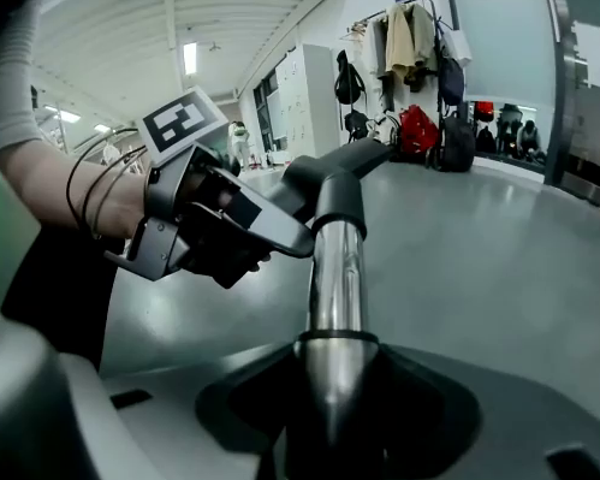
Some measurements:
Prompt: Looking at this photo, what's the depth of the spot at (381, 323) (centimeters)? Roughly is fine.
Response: Roughly 25cm from the viewpoint.

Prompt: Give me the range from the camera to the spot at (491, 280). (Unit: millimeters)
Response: That's 237mm.

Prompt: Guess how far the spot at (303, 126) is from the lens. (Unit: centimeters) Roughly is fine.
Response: 243cm.

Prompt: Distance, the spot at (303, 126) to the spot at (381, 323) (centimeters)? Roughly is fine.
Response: Around 281cm.

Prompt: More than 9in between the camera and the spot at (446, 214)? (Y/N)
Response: Y

